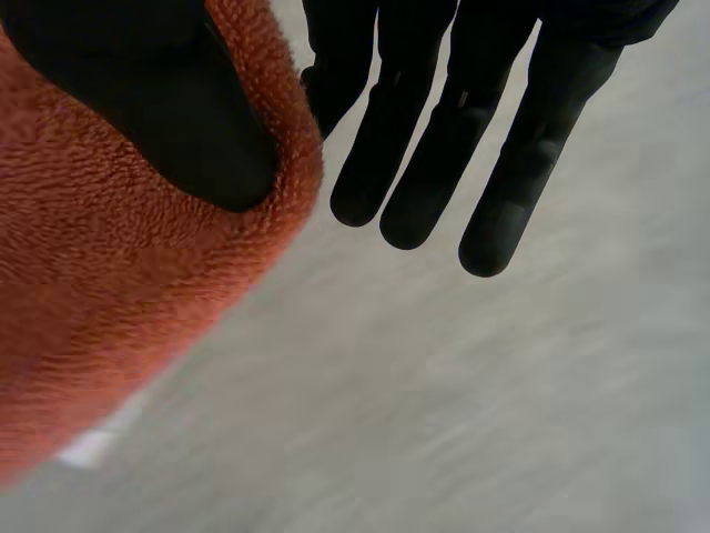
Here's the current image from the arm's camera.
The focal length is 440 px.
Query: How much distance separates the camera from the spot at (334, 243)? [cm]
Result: 54.2
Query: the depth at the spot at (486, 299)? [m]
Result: 0.601
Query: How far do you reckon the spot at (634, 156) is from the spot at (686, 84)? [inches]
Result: 6.3
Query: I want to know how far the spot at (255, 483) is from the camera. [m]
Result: 0.517
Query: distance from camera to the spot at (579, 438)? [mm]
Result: 635
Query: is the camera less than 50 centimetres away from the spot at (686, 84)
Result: nope
